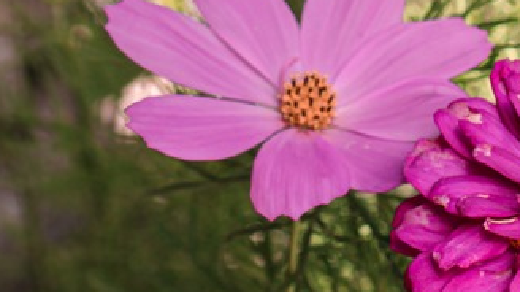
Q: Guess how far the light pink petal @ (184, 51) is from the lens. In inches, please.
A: 12.4 inches
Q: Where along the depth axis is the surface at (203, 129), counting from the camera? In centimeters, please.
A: 30.5 centimeters
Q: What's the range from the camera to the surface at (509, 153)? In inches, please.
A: 11.6 inches
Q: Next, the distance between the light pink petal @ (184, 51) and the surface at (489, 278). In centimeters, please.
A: 7.6 centimeters
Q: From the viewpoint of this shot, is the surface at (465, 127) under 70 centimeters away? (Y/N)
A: Y
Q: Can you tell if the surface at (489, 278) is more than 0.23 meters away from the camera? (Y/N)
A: Y
